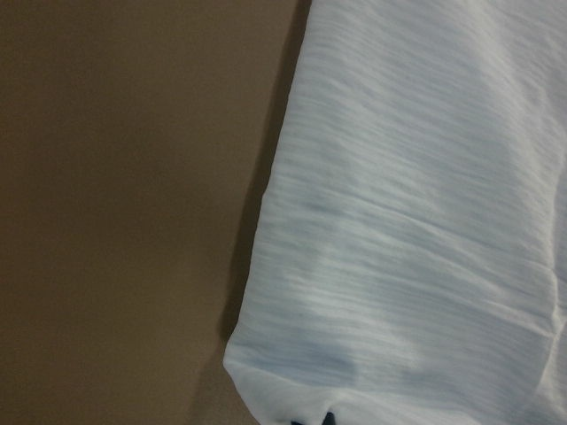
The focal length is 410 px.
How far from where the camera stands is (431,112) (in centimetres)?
19.5

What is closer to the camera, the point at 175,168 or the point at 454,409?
the point at 175,168

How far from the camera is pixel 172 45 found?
168 millimetres

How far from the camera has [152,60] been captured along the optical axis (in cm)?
16.6

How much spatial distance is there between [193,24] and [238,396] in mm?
160

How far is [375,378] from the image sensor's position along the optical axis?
0.623 ft

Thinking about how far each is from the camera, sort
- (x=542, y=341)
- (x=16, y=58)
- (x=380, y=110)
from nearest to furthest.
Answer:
(x=16, y=58) < (x=380, y=110) < (x=542, y=341)

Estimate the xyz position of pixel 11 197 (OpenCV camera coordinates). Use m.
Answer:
(-0.105, -0.007, 0.158)

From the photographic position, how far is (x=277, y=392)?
166 millimetres

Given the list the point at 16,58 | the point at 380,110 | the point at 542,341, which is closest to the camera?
the point at 16,58

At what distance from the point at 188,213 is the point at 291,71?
0.249 feet

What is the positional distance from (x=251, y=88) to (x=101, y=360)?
0.129 metres

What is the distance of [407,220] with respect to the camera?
0.191 metres

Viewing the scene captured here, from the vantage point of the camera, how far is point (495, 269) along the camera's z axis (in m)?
0.204

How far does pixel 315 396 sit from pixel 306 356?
0.64 inches

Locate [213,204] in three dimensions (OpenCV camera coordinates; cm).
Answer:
(-3.0, -0.5, 17.5)

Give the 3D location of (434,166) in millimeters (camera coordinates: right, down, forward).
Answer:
(71, -23, 195)

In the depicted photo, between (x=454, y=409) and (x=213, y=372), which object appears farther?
(x=454, y=409)

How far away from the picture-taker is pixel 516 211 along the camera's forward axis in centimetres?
20.7

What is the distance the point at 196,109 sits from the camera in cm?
17.1

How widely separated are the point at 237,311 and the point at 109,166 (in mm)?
80

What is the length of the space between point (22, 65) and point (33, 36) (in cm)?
1.2

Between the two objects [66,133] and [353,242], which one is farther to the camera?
[353,242]
